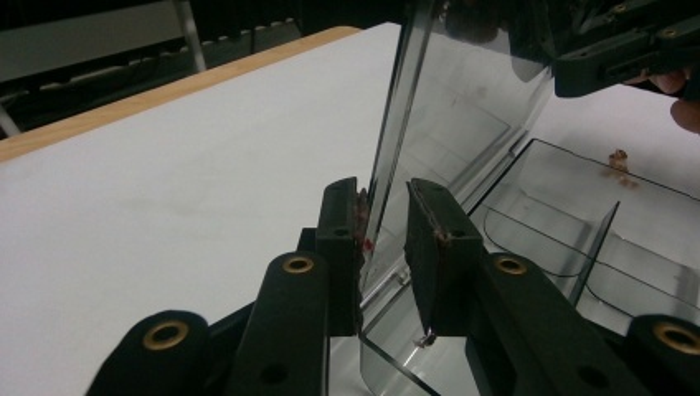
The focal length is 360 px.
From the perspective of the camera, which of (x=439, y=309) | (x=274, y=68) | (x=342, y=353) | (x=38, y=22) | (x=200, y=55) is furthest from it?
(x=200, y=55)

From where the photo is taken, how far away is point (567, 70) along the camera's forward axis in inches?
7.20

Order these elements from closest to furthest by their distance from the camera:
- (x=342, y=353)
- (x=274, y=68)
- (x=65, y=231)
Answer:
(x=342, y=353) < (x=65, y=231) < (x=274, y=68)

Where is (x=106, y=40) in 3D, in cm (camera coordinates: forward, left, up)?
(146.2, 100.3, 65.1)

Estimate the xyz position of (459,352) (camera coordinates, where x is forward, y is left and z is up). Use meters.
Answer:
(0.173, -0.053, -0.075)

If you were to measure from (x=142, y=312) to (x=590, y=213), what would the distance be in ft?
0.911

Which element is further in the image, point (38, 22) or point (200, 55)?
point (200, 55)

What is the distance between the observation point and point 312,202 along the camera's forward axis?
25.4 centimetres

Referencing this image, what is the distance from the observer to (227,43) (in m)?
1.931

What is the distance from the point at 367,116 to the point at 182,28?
167.3 centimetres

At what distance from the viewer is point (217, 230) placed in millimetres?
233

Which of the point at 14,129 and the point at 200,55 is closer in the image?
the point at 14,129

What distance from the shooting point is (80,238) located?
0.743 ft

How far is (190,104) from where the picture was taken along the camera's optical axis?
0.357 m

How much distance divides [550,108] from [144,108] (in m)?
0.416

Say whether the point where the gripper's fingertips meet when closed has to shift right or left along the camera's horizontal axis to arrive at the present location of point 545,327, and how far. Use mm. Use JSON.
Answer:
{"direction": "right", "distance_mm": 21}

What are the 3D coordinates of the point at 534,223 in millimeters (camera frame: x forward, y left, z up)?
(238, -123, -17)

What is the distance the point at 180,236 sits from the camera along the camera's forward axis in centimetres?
22.9

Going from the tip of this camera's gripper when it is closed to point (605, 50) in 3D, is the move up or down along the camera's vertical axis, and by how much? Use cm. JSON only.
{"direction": "up", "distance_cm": 8.1}

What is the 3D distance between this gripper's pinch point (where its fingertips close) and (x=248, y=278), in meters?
0.121

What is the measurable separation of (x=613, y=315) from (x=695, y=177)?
180 millimetres

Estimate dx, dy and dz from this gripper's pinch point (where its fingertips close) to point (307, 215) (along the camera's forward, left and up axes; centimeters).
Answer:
(13.0, 3.8, -0.4)

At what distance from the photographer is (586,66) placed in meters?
0.180

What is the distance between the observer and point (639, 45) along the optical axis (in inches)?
6.91

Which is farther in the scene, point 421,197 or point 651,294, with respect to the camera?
point 651,294

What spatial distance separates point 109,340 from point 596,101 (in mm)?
460

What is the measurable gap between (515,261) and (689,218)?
20.3cm
